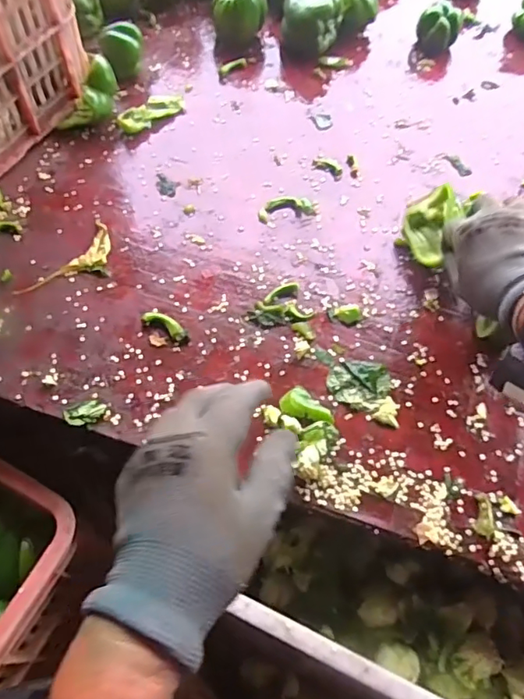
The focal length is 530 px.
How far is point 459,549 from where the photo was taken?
16.29 inches

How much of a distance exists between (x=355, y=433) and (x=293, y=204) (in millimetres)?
274

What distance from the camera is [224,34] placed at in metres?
0.718

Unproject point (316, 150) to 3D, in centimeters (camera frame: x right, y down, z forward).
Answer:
(6.5, -23.9, 63.5)

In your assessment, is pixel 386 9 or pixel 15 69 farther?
pixel 386 9

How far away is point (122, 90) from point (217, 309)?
0.357m

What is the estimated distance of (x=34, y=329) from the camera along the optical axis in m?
0.508

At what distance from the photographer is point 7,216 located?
1.871ft

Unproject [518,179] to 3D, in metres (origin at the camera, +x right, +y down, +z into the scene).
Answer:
(0.298, -0.198, 0.614)

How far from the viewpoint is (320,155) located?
633mm

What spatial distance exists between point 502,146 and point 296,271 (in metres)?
0.320

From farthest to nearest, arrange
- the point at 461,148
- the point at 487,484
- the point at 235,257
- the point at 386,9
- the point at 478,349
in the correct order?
the point at 386,9, the point at 461,148, the point at 235,257, the point at 478,349, the point at 487,484

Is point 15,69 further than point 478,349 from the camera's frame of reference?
Yes

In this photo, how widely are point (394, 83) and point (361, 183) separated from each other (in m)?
0.200

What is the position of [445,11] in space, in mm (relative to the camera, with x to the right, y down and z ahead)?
(251, -461, 719)

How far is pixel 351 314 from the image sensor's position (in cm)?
52.3

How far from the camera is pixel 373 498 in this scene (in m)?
0.433

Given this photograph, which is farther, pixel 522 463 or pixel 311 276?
pixel 311 276

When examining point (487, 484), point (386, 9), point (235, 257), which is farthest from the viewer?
point (386, 9)

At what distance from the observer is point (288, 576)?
50.2 cm

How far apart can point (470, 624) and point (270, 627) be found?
0.558ft

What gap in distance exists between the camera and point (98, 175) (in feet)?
1.994

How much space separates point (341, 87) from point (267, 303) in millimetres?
366
